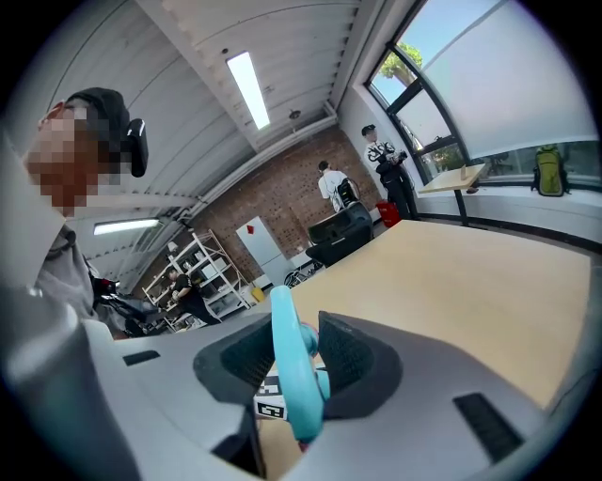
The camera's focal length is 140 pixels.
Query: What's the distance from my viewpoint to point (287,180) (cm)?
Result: 295.5 centimetres
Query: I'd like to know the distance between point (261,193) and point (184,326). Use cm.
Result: 451.3 centimetres
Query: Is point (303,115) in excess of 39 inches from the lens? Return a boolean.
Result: true
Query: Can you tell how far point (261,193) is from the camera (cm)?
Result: 300.4 centimetres
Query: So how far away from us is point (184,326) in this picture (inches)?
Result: 129.9 inches
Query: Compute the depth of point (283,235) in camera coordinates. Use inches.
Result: 127.3 inches
